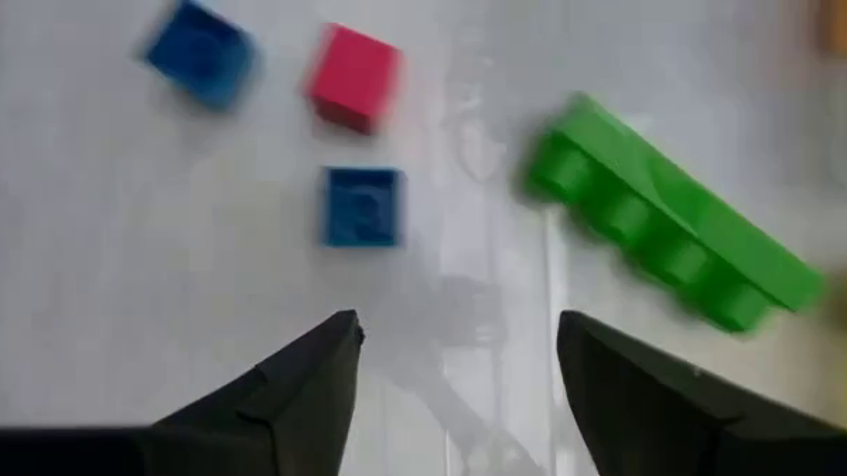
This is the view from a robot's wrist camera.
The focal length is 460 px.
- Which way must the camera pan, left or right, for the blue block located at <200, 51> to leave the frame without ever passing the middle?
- right
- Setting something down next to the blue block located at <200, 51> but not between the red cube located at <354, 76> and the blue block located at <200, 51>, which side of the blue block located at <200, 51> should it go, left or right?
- left
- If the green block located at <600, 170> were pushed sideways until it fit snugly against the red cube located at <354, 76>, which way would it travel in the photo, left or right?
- left
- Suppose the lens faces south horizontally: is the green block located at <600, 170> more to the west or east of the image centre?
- west
